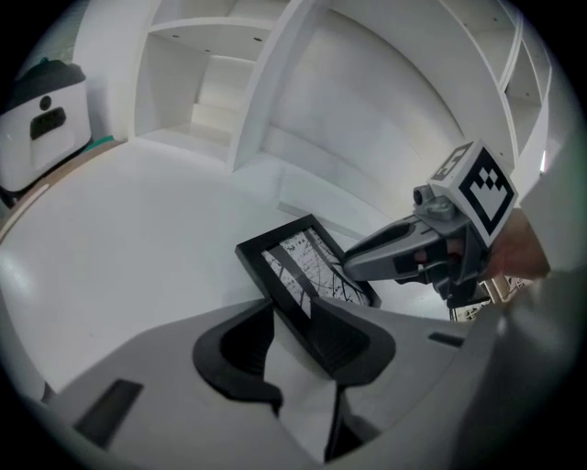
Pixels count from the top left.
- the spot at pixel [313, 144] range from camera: 16.2 in.
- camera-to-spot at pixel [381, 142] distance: 15.0 in.
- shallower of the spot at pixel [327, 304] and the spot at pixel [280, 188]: The spot at pixel [327, 304].
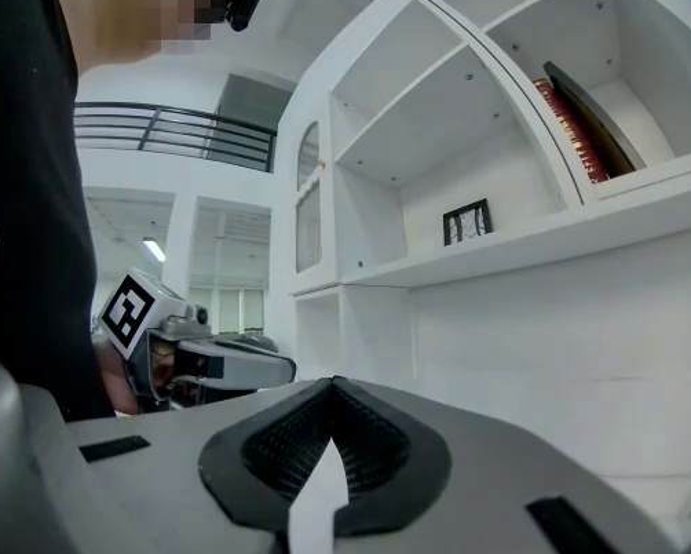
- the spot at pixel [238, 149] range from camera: 91.5 in.
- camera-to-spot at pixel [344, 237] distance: 18.9 in.
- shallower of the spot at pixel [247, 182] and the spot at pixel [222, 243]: The spot at pixel [247, 182].
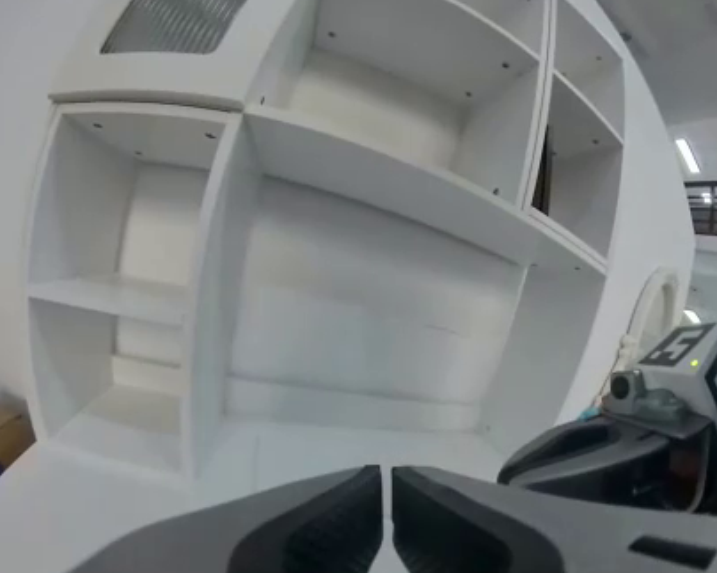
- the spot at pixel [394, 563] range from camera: 9.4 in.
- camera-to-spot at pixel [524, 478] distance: 4.2 in.
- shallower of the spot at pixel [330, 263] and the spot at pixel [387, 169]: The spot at pixel [387, 169].
